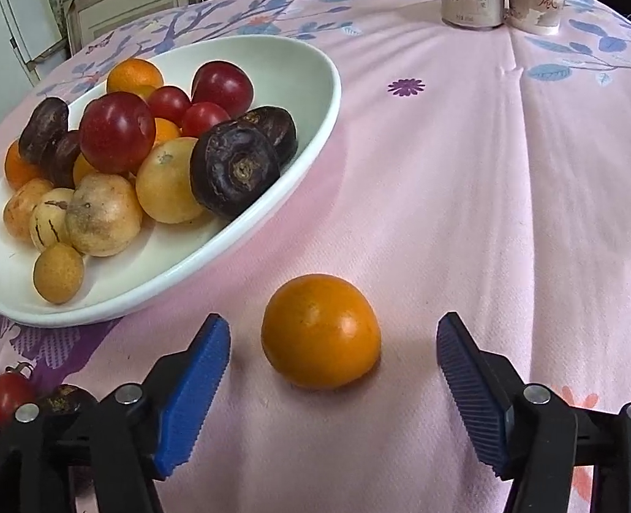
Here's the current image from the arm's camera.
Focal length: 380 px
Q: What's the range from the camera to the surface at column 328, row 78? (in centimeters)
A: 18.6
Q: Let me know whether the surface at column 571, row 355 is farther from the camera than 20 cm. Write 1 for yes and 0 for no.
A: 0
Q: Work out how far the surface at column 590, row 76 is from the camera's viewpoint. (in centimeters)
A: 20.1
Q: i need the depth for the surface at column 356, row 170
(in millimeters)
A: 191
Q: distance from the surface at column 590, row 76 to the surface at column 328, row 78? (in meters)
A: 0.201
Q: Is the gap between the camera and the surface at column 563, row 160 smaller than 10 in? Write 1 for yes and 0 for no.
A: 1
